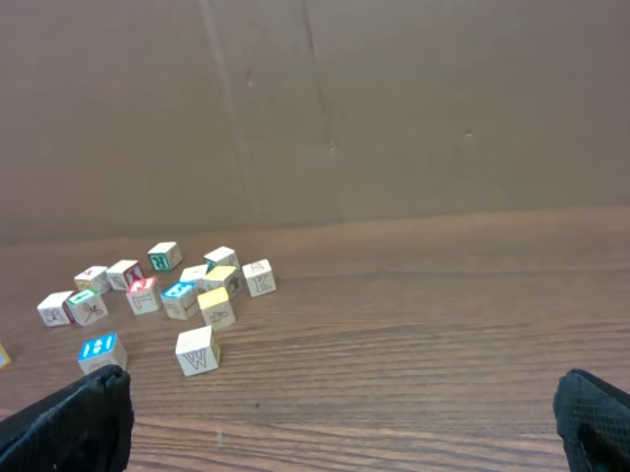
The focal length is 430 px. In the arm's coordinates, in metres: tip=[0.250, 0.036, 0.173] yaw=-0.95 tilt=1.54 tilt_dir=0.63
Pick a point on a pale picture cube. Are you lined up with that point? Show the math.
Pale picture cube: at (101, 352)
Going straight down, the gripper lands: below the picture
Error right in the picture ≈ -0.266 m
Error up in the picture ≈ 0.235 m
Picture right, in the arm's axes = (cos(yaw), sin(yaw)) = (cos(-0.95), sin(-0.95)) = (0.582, -0.813)
Picture up, in the arm's axes = (-sin(yaw), cos(yaw)) = (0.813, 0.582)
Move = error right × picture right + error up × picture up = -0.266 × (0.582, -0.813) + 0.235 × (0.813, 0.582) = (0.036, 0.353) m
New position = tip + move = (0.250, 0.036) + (0.036, 0.353) = (0.286, 0.389) m
Distance to move = √(0.036² + 0.353²) = 0.355 m
Lined up (within 0.02 m)? 0.355 ≥ 0.02, so no
